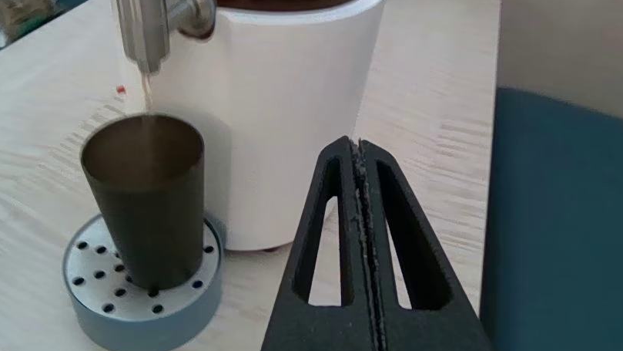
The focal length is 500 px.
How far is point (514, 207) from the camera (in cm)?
96.9
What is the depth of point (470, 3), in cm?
95.7
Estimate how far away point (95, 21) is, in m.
0.76
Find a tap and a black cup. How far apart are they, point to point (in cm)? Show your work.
Tap: at (174, 7), depth ≈ 29.4 cm
Black cup: at (143, 151), depth ≈ 33.7 cm
Gap across the image ≈ 8.9 cm
Depth gap = 33.7 − 29.4 = 4.3 cm
Distance = √(gap across the image² + depth gap²) = √(8.9² + 4.3²) = 9.9 cm
